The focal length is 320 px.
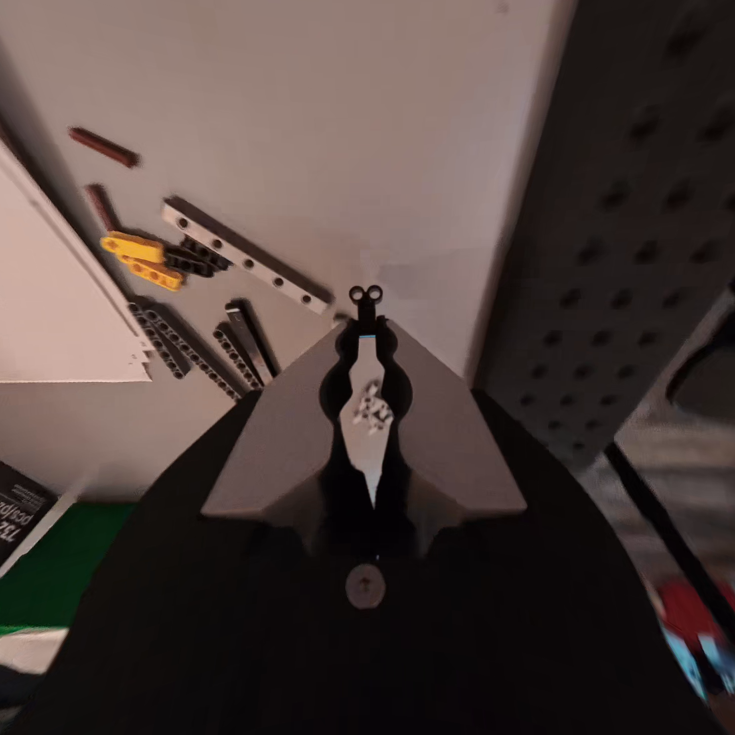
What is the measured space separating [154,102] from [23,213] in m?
0.084

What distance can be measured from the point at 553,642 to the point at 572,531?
0.073ft

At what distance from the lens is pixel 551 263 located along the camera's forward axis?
5.42 inches

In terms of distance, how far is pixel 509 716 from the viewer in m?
0.039

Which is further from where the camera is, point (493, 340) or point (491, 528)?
point (493, 340)

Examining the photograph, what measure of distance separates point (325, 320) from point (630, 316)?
0.153 meters

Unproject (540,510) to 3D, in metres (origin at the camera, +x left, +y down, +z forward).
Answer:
(-0.034, 0.028, 0.065)

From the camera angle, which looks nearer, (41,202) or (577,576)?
(577,576)

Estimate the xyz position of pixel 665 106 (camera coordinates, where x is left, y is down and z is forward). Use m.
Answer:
(-0.098, -0.086, 0.103)

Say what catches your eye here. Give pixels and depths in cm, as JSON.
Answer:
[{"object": "long white-and-grey beam", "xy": [246, 254], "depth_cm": 15.4}, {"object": "small black connector", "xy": [365, 299], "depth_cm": 14.7}, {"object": "white table", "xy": [319, 122], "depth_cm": 12.7}]

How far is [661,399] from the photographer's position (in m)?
1.135

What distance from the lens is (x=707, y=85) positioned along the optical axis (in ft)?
0.326

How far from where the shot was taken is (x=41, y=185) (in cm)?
14.6

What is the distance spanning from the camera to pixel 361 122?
127 mm

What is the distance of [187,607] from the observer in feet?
0.158

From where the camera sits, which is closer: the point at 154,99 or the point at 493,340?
the point at 154,99

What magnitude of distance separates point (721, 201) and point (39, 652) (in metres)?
0.484

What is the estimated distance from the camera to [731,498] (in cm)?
152.1
